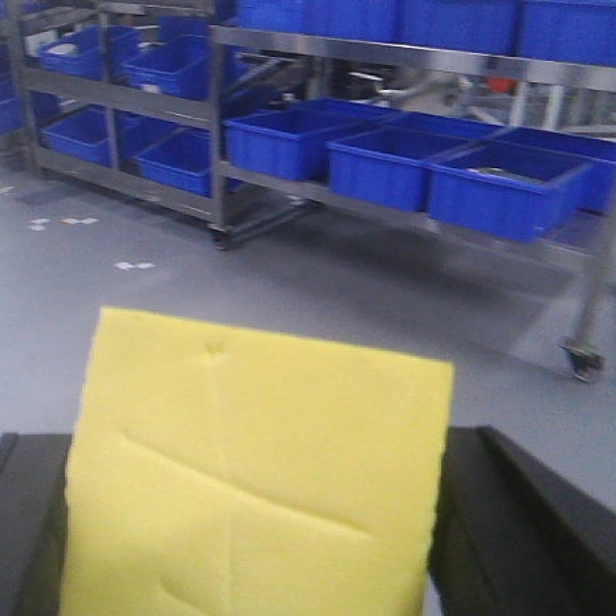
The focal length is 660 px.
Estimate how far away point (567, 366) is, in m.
1.942
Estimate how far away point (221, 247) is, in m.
2.650
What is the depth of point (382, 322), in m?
2.170
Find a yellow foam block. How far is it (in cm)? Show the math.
Position in the image: (255, 469)
Endpoints: (68, 469), (434, 520)
Apparent size = sqrt((434 - 68)**2 + (520 - 469)**2) = 370 px
Actual size ~ 5.6 cm
Depth = focal length * actual size / apparent size = 660 * 5.6 / 370 = 10.0 cm
